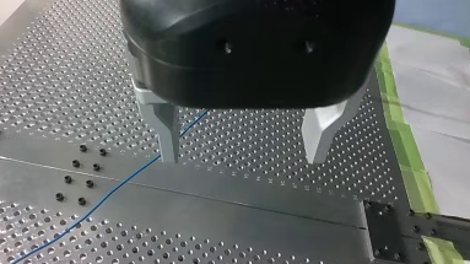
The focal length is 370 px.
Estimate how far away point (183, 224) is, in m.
0.518
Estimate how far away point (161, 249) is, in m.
0.487
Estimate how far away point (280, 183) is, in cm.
59.5
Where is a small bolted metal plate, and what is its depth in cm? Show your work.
Position in the image: (385, 243)
Endpoints: (378, 203), (388, 261)
Apparent span = √((388 - 378)² + (261 - 203)²) = 59 px
Actual span ≈ 9.4 cm
Distance = focal length · actual span / apparent span = 370 · 9.4 / 59 = 58.9 cm
